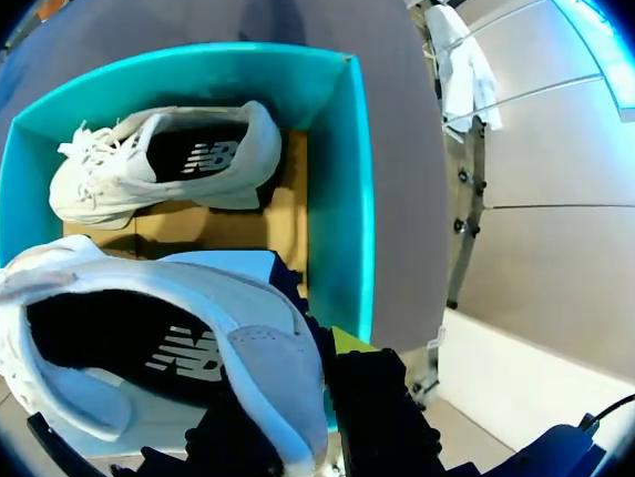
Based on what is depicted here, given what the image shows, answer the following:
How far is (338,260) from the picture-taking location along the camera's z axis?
0.598 feet

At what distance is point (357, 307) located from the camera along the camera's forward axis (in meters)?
0.149

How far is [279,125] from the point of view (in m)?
0.251

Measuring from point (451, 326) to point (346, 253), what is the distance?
4.110 feet

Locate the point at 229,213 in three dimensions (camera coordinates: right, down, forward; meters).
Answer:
(-0.098, -0.028, 0.249)

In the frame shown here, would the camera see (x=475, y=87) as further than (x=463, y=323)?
Yes

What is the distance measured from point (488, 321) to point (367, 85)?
124.8cm

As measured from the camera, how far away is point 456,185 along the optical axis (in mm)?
1307

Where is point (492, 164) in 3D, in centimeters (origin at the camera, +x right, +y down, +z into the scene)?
(119.7, -50.2, 121.4)

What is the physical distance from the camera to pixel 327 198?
0.204 metres

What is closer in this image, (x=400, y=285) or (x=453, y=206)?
(x=400, y=285)

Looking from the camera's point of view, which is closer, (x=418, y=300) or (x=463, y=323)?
(x=418, y=300)

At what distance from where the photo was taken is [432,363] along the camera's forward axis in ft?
4.378

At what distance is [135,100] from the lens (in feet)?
0.462

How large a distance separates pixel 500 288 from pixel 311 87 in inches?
51.82

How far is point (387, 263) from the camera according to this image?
312mm

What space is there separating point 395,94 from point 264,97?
22.9cm
